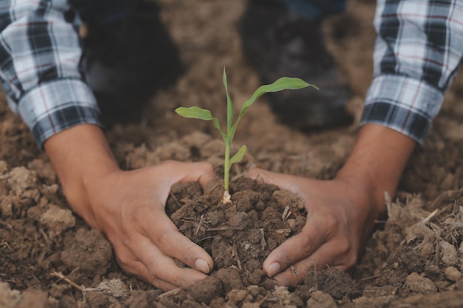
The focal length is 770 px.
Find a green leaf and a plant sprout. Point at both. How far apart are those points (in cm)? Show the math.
Green leaf: pixel (271, 89), depth ~ 89.2 cm
Plant sprout: pixel (230, 117), depth ~ 92.3 cm
Offset across the image ~ 5.7 cm
Depth offset = 92.3 - 89.2 = 3.1 cm
Total distance = sqrt(offset across the image**2 + depth offset**2) = sqrt(5.7**2 + 3.1**2) = 6.5 cm
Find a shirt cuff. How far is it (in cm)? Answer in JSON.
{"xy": [58, 108], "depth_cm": 105.8}
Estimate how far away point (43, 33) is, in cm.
106.0
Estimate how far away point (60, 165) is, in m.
1.05
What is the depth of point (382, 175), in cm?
105.2
